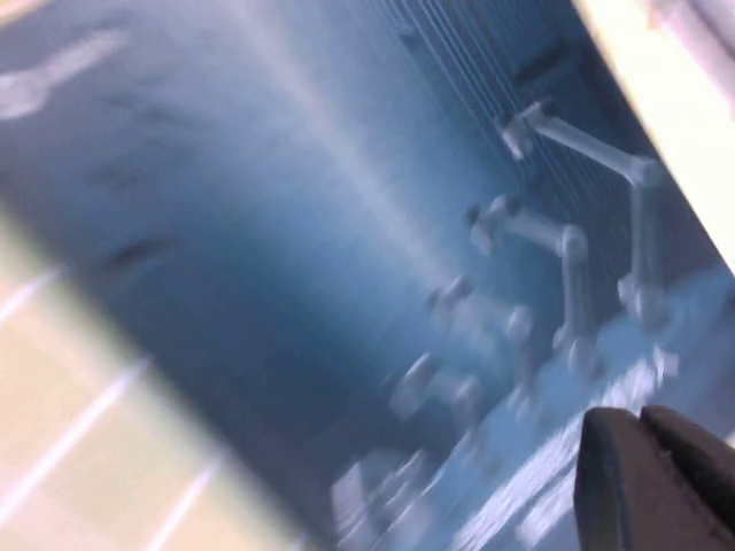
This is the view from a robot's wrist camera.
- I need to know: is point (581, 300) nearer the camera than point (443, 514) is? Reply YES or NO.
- NO.
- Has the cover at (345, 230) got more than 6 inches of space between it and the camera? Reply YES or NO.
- YES.
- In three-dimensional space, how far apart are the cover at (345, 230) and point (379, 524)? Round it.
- The distance of the cover at (345, 230) from point (379, 524) is about 5 inches.
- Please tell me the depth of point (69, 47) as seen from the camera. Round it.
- Point (69, 47) is at a depth of 11 inches.
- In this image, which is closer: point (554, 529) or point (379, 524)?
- For point (554, 529) versus point (379, 524), closer to the camera is point (379, 524).
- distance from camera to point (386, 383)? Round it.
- From where the picture was taken, point (386, 383) is about 12 inches away.
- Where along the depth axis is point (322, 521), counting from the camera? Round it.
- Point (322, 521) lies at roughly 10 inches from the camera.
